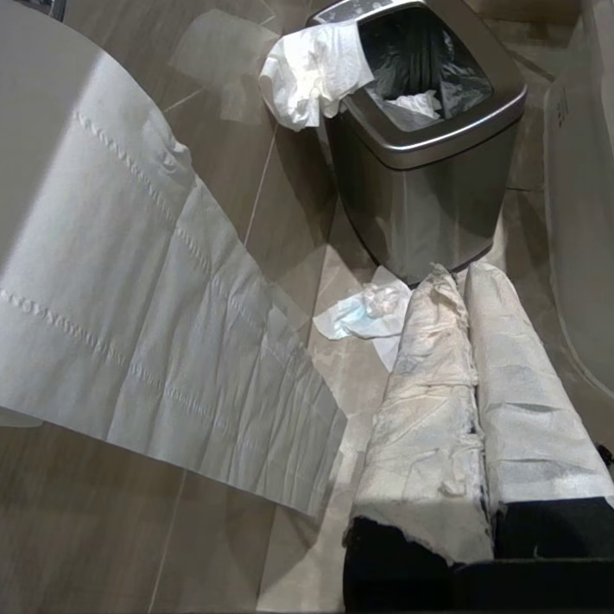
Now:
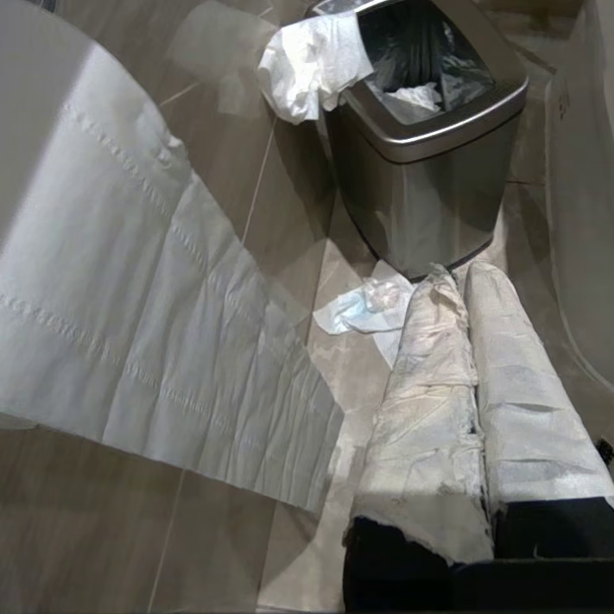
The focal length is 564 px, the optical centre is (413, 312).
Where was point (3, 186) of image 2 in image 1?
[13, 190]
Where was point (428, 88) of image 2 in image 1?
[428, 96]
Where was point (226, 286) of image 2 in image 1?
[229, 290]
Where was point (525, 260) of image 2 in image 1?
[524, 266]
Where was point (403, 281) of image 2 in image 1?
[403, 286]
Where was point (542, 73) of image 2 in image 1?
[541, 81]
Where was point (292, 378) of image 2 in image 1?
[295, 382]
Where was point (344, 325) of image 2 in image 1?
[344, 330]
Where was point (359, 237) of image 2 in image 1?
[359, 243]
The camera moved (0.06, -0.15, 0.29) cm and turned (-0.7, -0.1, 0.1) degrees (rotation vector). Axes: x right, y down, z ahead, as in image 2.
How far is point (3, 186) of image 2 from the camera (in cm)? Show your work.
In image 1: (13, 190)
Lens distortion: too large to triangulate
Depth by eye ≈ 13.3 cm
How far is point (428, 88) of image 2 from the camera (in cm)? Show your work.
In image 1: (428, 96)
Lens distortion: small
Without the rotation = (428, 96) rotated by (0.7, 0.1, -0.1) degrees = (429, 88)
Disparity in x = 429 - 428 = 1 px, too small to triangulate
Depth by eye ≈ 72.3 cm
